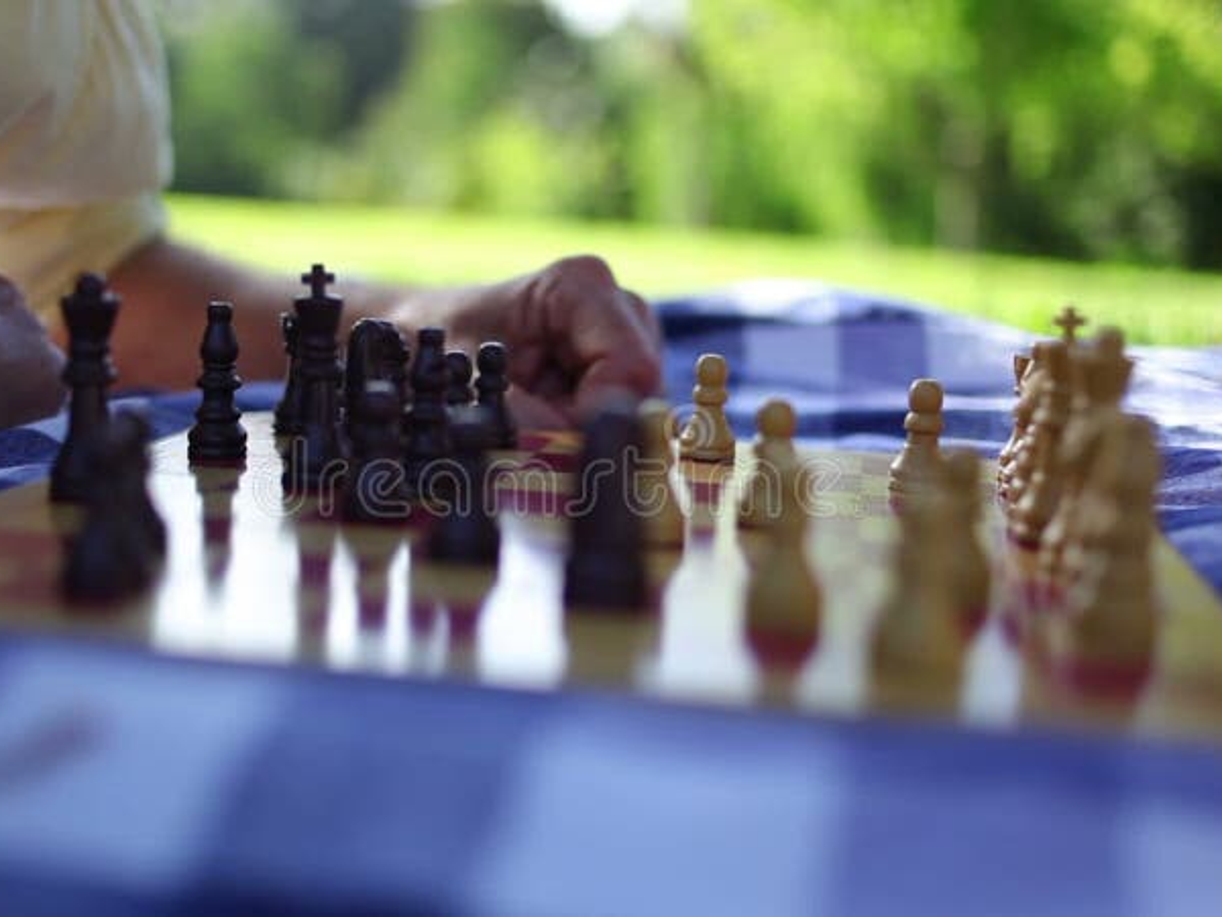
### What depth would a depth sensor at the camera report for the spot at pixel (1139, 769)? Use a full sentence.
The camera depth at the spot at pixel (1139, 769) is 20.4 in.

### Guess how far the black chess piece at (316, 390) is from the lens. Use a full sentence.
In camera coordinates, the black chess piece at (316, 390) has a depth of 30.6 in.

### what's the real distance the spot at pixel (1139, 769) to the black chess piece at (316, 390)
Use a full sentence.
Going straight from the spot at pixel (1139, 769) to the black chess piece at (316, 390) covers 13.5 in.

### I want to know how far the spot at pixel (123, 92) is from the camera. Use a full sentence.
The camera is separated from the spot at pixel (123, 92) by 39.9 in.

### please estimate depth for the spot at pixel (298, 754)
Use a full sentence.
The distance from the camera to the spot at pixel (298, 754) is 21.0 in.

### depth of the spot at pixel (318, 475)
Use a full sentence.
The range from the camera to the spot at pixel (318, 475) is 29.4 in.

